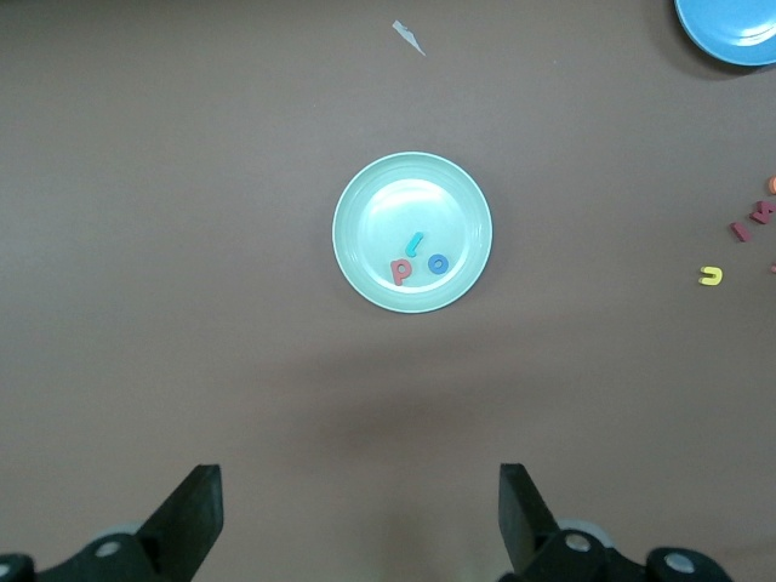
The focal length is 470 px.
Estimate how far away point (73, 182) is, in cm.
60.4
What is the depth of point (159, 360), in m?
0.635
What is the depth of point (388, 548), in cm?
66.7
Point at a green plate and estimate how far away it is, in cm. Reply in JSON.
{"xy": [411, 200], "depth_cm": 59.6}
